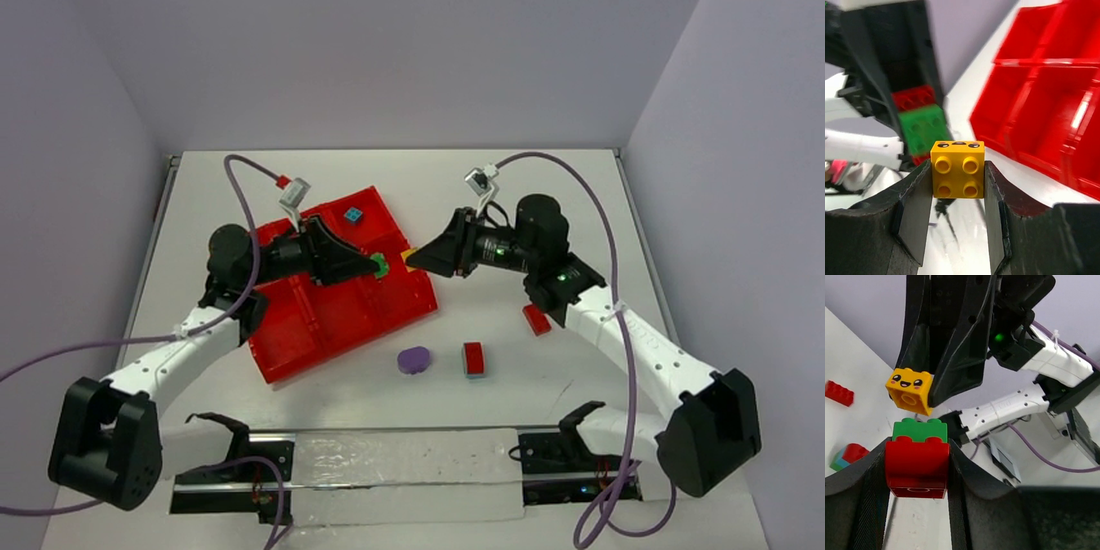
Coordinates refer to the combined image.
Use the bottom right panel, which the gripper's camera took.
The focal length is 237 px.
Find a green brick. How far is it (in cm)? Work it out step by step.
Pixel: (920, 429)
Endpoints: (893, 429), (947, 431)
Apparent size = sqrt((947 - 893)^2 + (431 - 429)^2) = 54 px
True size ≈ 3.1 cm
Depth = focal length * true size / apparent size = 237 * 3.1 / 54 = 13.6 cm
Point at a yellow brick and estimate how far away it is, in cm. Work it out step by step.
Pixel: (911, 390)
Endpoints: (885, 385), (927, 394)
Apparent size = sqrt((927 - 885)^2 + (394 - 385)^2) = 43 px
True size ≈ 3.4 cm
Depth = focal length * true size / apparent size = 237 * 3.4 / 43 = 18.7 cm
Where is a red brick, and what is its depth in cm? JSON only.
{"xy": [917, 464], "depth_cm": 11.5}
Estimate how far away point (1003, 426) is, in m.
0.88
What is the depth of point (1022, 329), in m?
0.32
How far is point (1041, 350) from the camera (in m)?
0.37
